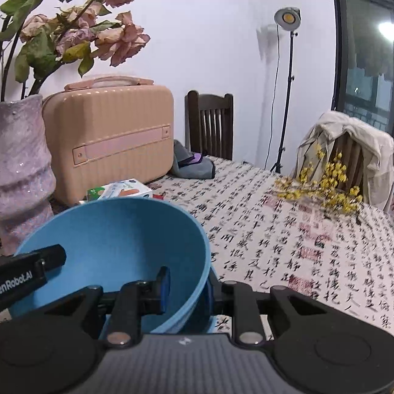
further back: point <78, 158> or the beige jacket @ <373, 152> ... The beige jacket @ <373, 152>.
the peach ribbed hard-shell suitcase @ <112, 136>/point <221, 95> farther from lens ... Point <221, 95>.
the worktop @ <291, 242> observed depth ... 383 mm.
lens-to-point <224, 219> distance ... 437 mm.
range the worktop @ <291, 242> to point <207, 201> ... 207 mm.
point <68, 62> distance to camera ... 225 mm.
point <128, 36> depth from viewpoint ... 229 mm.
